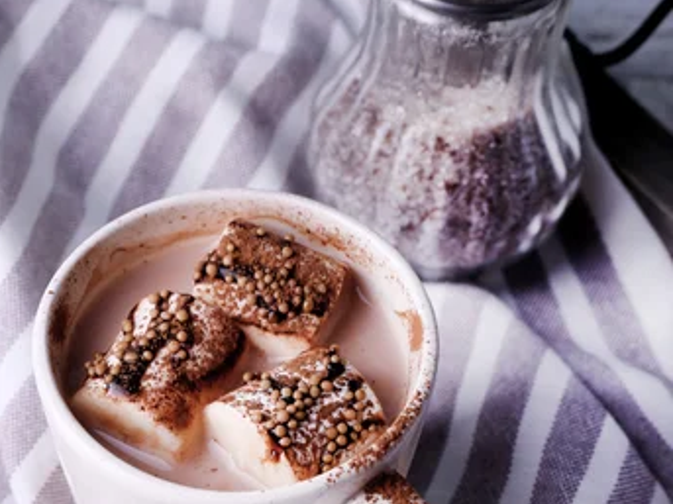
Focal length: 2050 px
At full length, the marshmallow at column 297, row 418 measures close to 4 cm.
For the hot chocolate drink, the width is 7 cm.
In camera coordinates, the mug rim has a depth of 42 cm.
Comparing how far the marshmallow at column 297, row 418 and the glass sugar shaker are from the camera, the farther is the glass sugar shaker.
